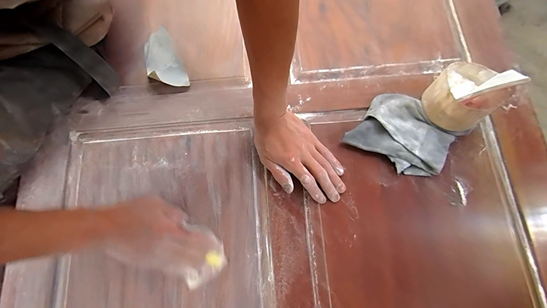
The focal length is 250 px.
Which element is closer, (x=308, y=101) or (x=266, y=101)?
(x=266, y=101)

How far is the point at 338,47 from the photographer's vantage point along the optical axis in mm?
478

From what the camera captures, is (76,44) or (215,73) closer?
(76,44)

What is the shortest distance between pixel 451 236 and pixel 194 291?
0.404 metres

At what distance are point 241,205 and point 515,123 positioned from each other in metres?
0.486

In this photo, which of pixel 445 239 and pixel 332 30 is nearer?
pixel 445 239

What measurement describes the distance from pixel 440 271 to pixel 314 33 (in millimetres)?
461

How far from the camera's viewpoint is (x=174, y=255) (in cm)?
37.5

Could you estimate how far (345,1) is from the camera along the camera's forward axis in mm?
503

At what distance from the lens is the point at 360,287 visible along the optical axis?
38.1cm

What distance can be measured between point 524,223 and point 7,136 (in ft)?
2.662

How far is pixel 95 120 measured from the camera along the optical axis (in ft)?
1.475

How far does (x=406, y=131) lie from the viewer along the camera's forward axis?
0.407 m

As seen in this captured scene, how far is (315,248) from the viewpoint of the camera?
394 mm

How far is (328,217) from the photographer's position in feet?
1.319

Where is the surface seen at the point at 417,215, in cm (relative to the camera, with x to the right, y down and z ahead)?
(23.1, 9.8, 40.2)

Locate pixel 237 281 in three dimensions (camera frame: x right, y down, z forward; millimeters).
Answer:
(-54, 194, 382)

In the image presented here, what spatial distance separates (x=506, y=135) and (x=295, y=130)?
360mm

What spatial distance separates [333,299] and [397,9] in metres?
0.543

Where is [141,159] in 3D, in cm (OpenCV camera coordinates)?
(-22.7, 1.0, 43.1)

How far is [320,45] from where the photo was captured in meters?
0.477
